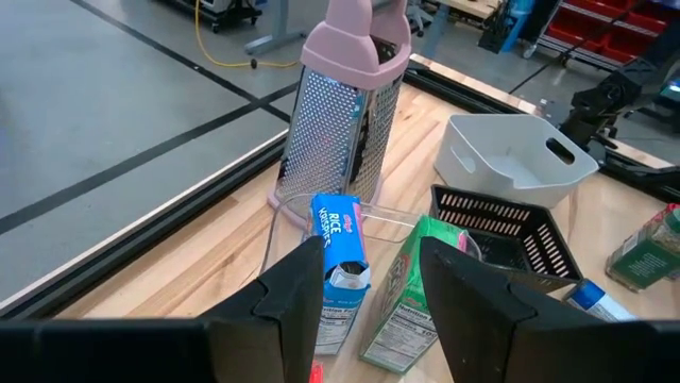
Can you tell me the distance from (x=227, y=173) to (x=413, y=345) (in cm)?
28.0

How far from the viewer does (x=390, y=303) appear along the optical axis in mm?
249

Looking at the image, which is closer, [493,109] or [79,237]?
[493,109]

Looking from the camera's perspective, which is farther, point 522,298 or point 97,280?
point 97,280

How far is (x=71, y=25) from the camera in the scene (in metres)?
2.336

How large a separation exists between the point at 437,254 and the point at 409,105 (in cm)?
61.5

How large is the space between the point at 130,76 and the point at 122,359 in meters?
2.495

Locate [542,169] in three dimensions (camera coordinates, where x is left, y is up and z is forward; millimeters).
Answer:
(-326, 40, 558)

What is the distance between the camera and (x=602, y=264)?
0.457 meters

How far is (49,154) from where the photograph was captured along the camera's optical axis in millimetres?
1508

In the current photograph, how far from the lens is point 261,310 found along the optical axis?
6.3 centimetres

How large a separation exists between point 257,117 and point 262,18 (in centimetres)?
155.8

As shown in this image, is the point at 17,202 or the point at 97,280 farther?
the point at 17,202

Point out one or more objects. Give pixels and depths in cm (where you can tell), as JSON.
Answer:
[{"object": "blue packet", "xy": [340, 229], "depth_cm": 23.0}, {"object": "green packet", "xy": [420, 287]}]

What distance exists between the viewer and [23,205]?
1.306 metres

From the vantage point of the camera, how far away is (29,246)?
3.939 ft

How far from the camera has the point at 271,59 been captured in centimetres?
260.4

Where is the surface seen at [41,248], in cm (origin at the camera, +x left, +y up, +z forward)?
(106.4, -19.1, 120.3)
